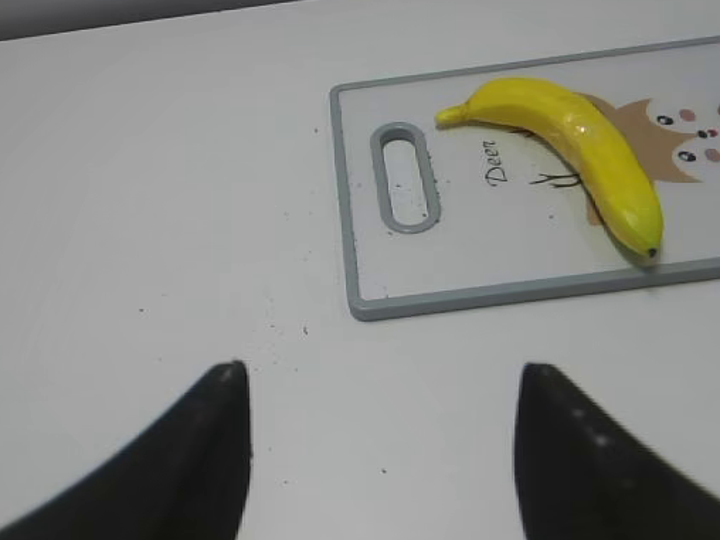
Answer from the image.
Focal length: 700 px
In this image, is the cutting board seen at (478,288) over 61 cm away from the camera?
No
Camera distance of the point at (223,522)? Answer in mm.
Around 106 mm.
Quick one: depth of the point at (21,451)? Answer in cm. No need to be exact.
Around 38 cm.
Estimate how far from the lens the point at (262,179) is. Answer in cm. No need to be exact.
Close to 50 cm.
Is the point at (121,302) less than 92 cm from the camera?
Yes
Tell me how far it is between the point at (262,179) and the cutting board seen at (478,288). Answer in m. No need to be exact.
My estimate is 0.18 m.
